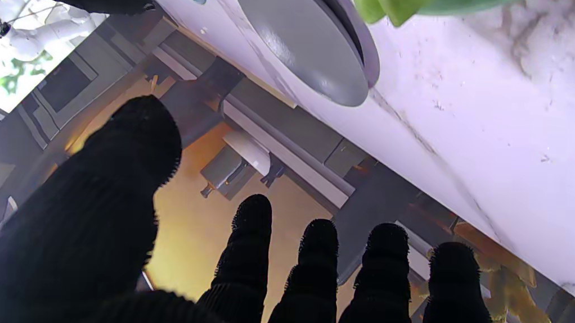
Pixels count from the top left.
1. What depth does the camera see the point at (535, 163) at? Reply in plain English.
Roughly 8.6 inches from the viewpoint.
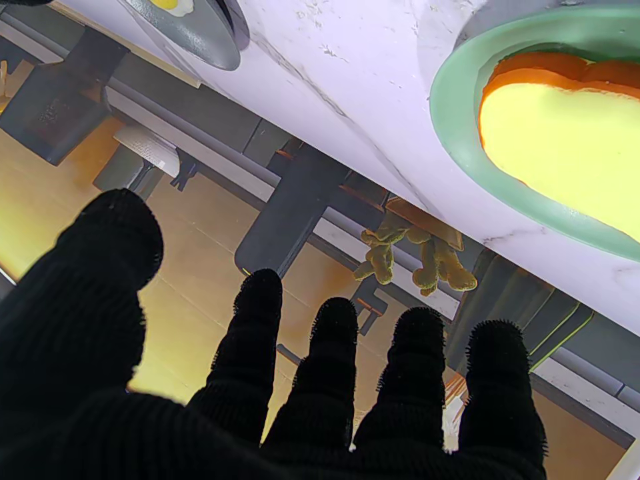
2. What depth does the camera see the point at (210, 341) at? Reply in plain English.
Roughly 22.4 inches from the viewpoint.
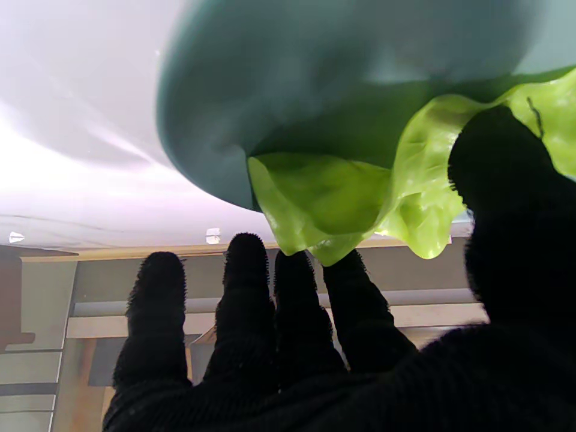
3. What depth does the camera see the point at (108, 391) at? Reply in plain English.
Roughly 17.9 inches from the viewpoint.
